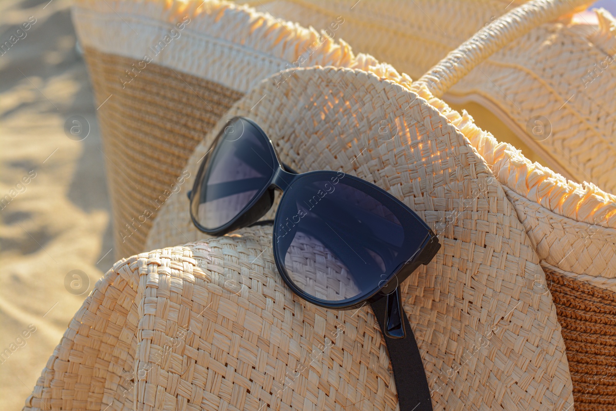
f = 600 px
the sunglasses right lens seen at 342,237 aperture needed (inches): 2.4
